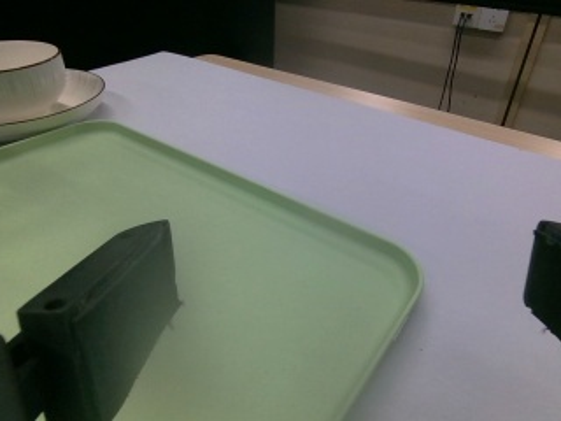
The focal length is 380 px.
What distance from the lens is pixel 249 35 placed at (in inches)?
49.31

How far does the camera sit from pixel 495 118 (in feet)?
4.333

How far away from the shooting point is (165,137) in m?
0.405

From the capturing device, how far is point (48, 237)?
0.279m

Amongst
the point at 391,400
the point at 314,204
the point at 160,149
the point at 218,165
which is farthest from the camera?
the point at 160,149

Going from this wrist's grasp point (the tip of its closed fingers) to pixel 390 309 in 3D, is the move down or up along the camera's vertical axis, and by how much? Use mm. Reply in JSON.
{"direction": "down", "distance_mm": 50}

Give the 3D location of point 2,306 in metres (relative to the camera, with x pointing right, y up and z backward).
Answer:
(-0.157, -0.054, -0.231)

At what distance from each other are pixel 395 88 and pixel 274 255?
1413 millimetres

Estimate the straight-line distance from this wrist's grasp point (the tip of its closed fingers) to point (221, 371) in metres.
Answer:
0.117

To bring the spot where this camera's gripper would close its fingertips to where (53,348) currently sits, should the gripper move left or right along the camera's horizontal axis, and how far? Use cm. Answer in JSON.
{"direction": "left", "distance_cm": 5.4}

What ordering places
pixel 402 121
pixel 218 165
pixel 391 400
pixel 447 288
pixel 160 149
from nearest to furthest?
pixel 391 400, pixel 447 288, pixel 218 165, pixel 160 149, pixel 402 121

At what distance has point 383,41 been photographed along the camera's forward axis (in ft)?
4.679

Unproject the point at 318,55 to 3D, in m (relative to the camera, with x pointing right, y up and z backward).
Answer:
(0.165, 0.667, -1.626)

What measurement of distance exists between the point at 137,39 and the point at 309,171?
831mm

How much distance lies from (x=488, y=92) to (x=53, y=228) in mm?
1419

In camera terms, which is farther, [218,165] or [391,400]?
[218,165]

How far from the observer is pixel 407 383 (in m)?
0.181

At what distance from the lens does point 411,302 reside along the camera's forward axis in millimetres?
203

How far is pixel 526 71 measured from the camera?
1196 millimetres

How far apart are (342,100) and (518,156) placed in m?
0.216

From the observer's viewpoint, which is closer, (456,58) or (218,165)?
(218,165)

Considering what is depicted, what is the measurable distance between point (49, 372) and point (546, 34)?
1.486 meters

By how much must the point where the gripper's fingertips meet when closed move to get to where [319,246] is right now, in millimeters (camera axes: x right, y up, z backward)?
(8, -18, -148)

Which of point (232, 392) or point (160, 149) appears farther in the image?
point (160, 149)

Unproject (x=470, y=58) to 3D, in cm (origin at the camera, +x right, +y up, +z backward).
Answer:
(66.6, 53.2, -127.2)

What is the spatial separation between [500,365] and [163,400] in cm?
16.5

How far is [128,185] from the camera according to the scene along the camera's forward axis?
1.079 ft
